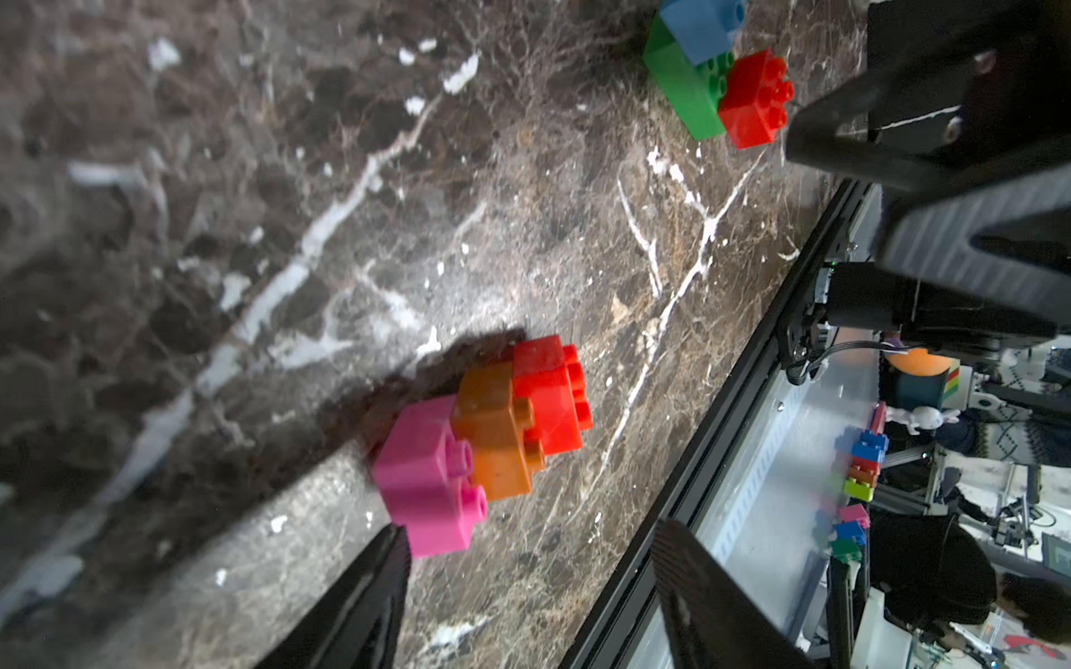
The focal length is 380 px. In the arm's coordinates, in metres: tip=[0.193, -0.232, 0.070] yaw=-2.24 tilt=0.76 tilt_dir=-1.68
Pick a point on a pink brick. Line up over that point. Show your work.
Pink brick: at (425, 480)
Where the gripper would land: (480, 499)
Gap right in the image ≈ -0.017 m
Gap up in the image ≈ 0.010 m
Image right, in the arm's axes = (cos(yaw), sin(yaw)) = (cos(-2.24), sin(-2.24)) = (-0.620, -0.784)
Image up, in the arm's axes = (-sin(yaw), cos(yaw)) = (0.784, -0.620)
Move = gap right × image right + gap up × image up = -0.017 × (-0.620, -0.784) + 0.010 × (0.784, -0.620) = (0.018, 0.007) m
Goal = tip + move = (0.193, -0.232) + (0.018, 0.007) = (0.211, -0.225) m
Length of the move = √(0.018² + 0.007²) = 0.019 m
Already lined up (within 0.02 m)? 0.019 < 0.02, so yes
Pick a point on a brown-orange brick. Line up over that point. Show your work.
Brown-orange brick: at (492, 430)
Where the gripper would land: (480, 499)
Gap right in the image ≈ 0.006 m
Gap up in the image ≈ 0.018 m
Image right, in the arm's axes = (cos(yaw), sin(yaw)) = (cos(-2.24), sin(-2.24)) = (-0.620, -0.784)
Image up, in the arm's axes = (-sin(yaw), cos(yaw)) = (0.784, -0.620)
Move = gap right × image right + gap up × image up = 0.006 × (-0.620, -0.784) + 0.018 × (0.784, -0.620) = (0.010, -0.016) m
Goal = tip + move = (0.193, -0.232) + (0.010, -0.016) = (0.203, -0.248) m
Length of the move = √(0.010² + (-0.016)²) = 0.019 m
Already lined up (within 0.02 m)? 0.019 < 0.02, so yes
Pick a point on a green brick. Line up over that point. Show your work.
Green brick: at (684, 87)
Where the gripper would land: (480, 499)
Gap right in the image ≈ 0.139 m
Gap up in the image ≈ 0.157 m
Image right, in the arm's axes = (cos(yaw), sin(yaw)) = (cos(-2.24), sin(-2.24)) = (-0.620, -0.784)
Image up, in the arm's axes = (-sin(yaw), cos(yaw)) = (0.784, -0.620)
Move = gap right × image right + gap up × image up = 0.139 × (-0.620, -0.784) + 0.157 × (0.784, -0.620) = (0.037, -0.206) m
Goal = tip + move = (0.193, -0.232) + (0.037, -0.206) = (0.230, -0.438) m
Length of the move = √(0.037² + (-0.206)²) = 0.209 m
Already lined up (within 0.02 m)? 0.209 ≥ 0.02, so no
